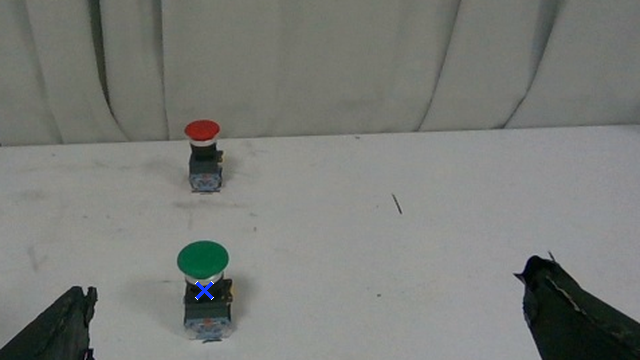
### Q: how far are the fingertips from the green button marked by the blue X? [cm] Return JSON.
{"estimate_cm": 30.5}

